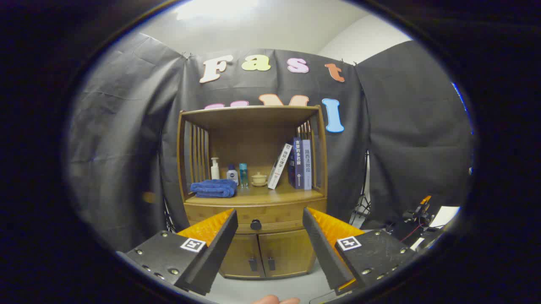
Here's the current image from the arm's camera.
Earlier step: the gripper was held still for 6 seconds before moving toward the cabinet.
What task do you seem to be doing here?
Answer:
Handling or tidying items on a shelf
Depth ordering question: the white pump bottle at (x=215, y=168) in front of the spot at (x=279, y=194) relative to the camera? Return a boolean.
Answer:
false
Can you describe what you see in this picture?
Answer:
A wooden cabinet with books, bottles, a small pot and a folded blue cloth on its shelf stands in front of black curtains with colourful letters, with gripper jaws in the foreground.
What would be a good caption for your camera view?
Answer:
A gripper facing a wooden cabinet with books, bottles and a blue cloth.
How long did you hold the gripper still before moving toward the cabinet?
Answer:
6 seconds
